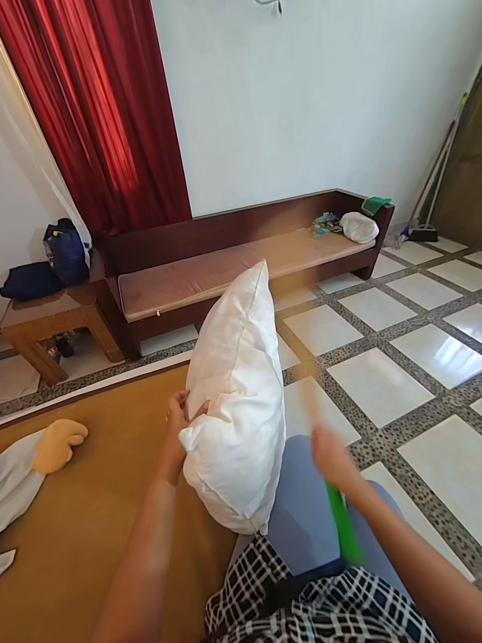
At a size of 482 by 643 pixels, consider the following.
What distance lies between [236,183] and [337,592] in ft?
7.70

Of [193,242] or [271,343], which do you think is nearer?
[271,343]

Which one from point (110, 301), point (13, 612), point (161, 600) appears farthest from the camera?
point (110, 301)

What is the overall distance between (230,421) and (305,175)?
2309mm

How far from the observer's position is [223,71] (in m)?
1.56

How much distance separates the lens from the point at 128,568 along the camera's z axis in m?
0.33

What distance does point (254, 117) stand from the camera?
1798 mm

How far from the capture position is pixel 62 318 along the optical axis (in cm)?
134.3

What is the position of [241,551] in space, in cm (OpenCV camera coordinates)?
(0.1, 44.7, 47.8)

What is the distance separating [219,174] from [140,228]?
2.598 feet

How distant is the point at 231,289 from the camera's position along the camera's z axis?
687 millimetres

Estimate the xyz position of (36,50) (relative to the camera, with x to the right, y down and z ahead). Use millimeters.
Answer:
(-877, -1161, 1052)

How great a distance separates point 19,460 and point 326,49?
8.677 ft

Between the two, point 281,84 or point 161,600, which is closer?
point 161,600

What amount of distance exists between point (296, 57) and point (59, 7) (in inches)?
52.47

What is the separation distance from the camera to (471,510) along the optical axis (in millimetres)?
952

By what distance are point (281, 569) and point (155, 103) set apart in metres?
1.92

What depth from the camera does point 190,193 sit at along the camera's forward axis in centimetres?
202.0

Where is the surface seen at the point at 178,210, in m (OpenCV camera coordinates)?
(-0.459, -0.806, 1.793)

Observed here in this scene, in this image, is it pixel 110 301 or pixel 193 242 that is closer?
pixel 110 301

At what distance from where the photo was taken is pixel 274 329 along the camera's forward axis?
0.66m

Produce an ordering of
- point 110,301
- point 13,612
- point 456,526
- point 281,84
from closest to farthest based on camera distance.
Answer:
point 13,612 → point 456,526 → point 110,301 → point 281,84

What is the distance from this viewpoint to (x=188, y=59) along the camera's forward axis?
146.8 centimetres
